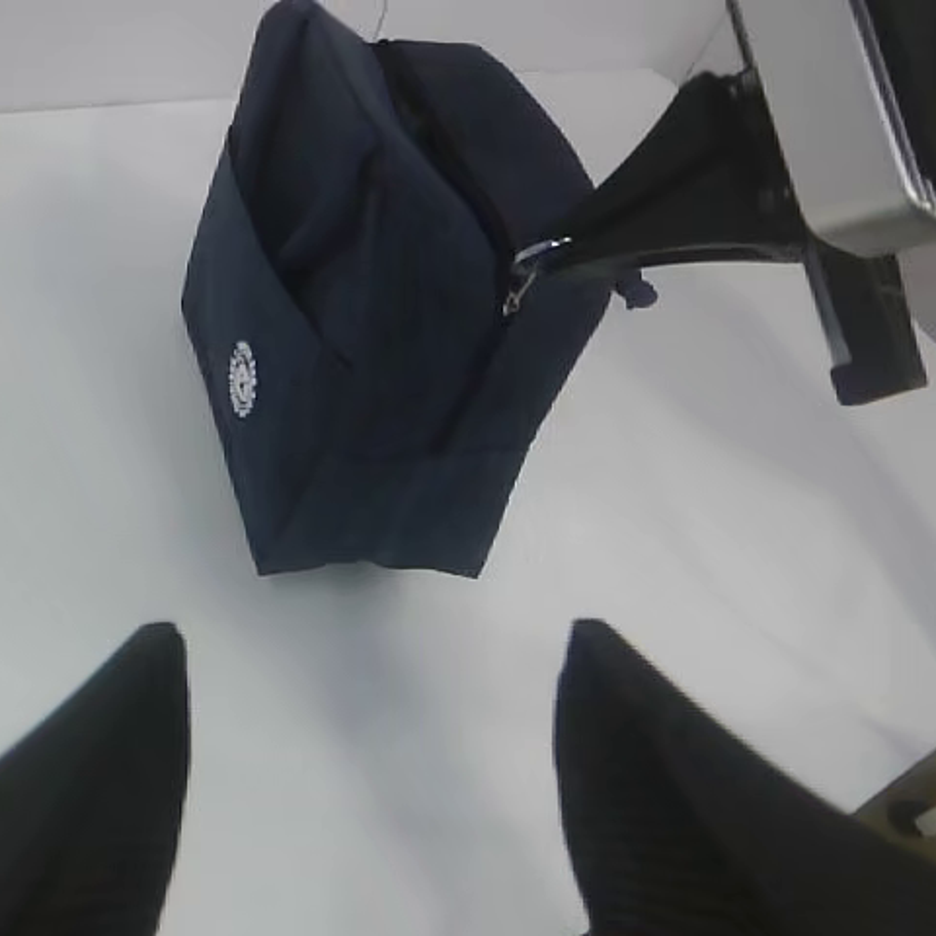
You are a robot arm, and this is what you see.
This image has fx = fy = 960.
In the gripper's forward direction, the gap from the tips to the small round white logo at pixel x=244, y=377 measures 30 centimetres.
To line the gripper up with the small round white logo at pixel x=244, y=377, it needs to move 5 centimetres to the left.
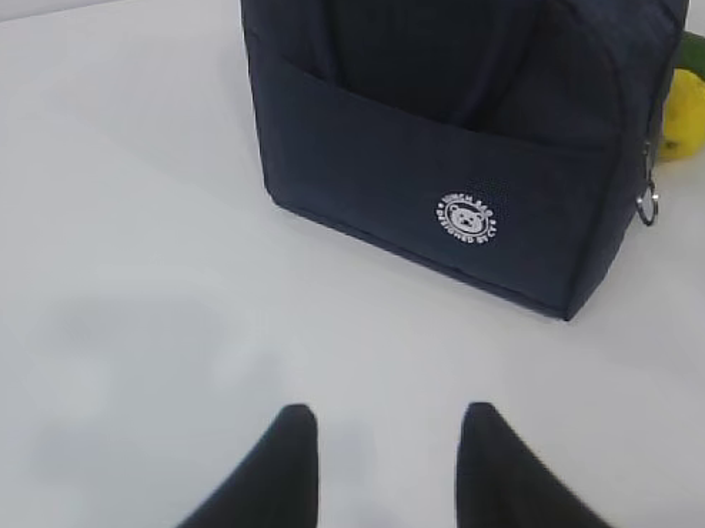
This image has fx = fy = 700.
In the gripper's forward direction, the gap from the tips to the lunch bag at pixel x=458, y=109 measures 24 centimetres.
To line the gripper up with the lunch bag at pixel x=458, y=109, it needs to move 4 centimetres to the right.
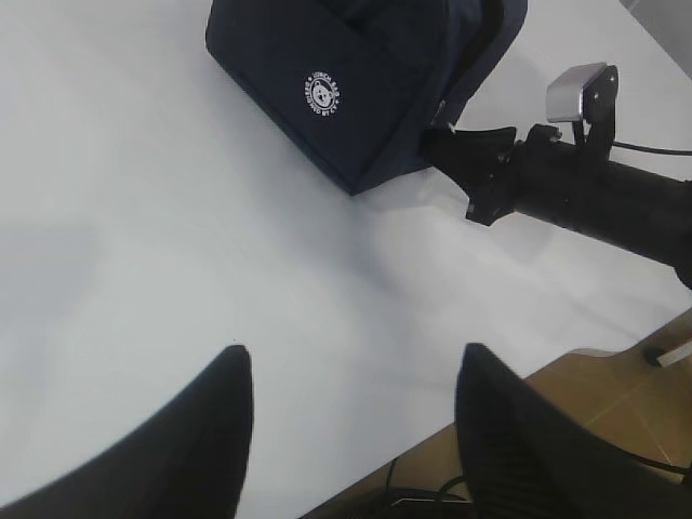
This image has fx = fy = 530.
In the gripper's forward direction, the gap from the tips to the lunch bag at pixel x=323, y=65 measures 31 centimetres.
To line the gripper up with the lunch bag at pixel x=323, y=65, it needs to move 2 centimetres to the left.
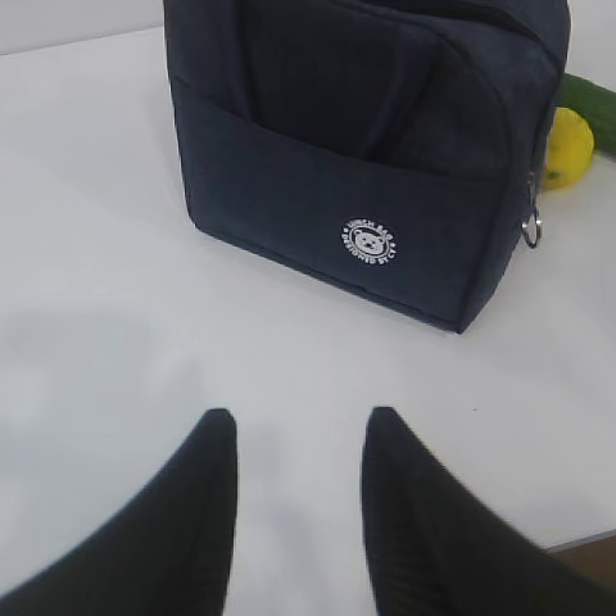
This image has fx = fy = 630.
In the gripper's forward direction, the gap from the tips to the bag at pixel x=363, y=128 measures 23 centimetres.
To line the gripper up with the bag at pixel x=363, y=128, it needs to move 4 centimetres to the right.
